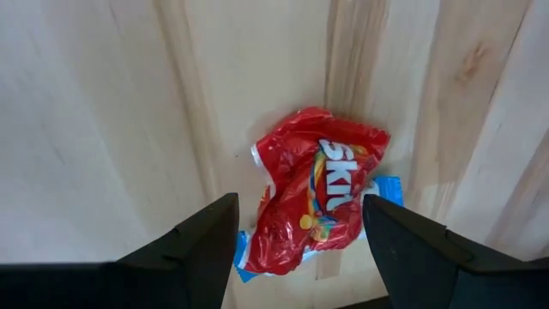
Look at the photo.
Prompt: Give the two-axis move, ignoring depth, that centers the gripper on the red candy packet at (x=321, y=150). Report lengths in m.
Response: Jog 0.007 meters right and 0.020 meters up.

Prompt: What is the projected distance from the fingertips to the red candy packet at (x=321, y=150) along the approach direction? Report lengths in m.
Response: Around 0.008 meters to go.

